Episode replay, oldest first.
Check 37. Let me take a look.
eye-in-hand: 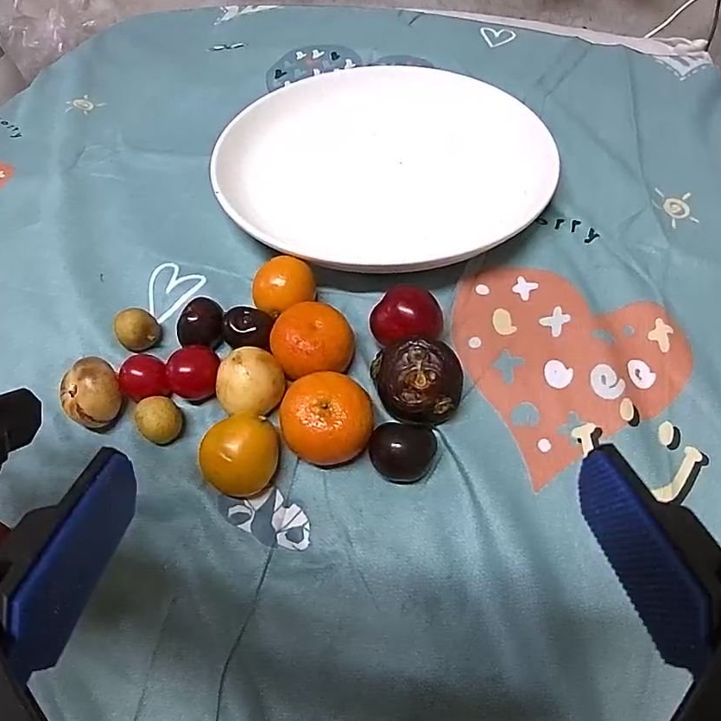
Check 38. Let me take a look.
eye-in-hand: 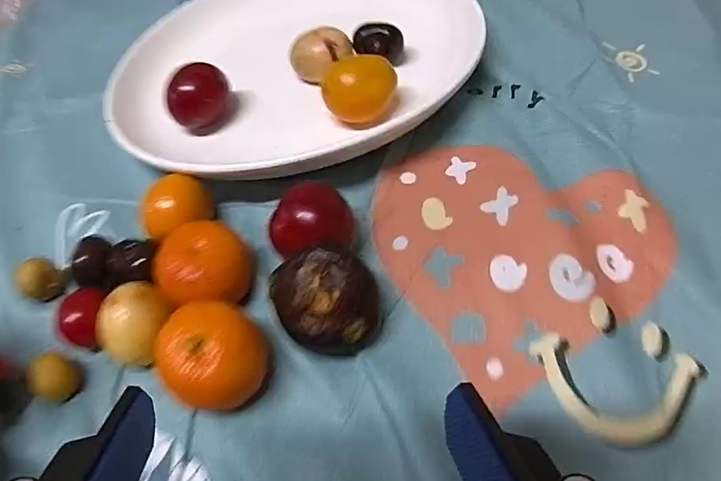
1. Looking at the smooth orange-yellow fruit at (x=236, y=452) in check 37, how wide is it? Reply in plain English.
I'd say 3.9 cm.
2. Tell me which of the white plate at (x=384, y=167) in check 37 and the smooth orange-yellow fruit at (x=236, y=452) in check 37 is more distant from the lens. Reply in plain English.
The white plate is the farther one.
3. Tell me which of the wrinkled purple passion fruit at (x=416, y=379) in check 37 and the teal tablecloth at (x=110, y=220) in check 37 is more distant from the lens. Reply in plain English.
The teal tablecloth.
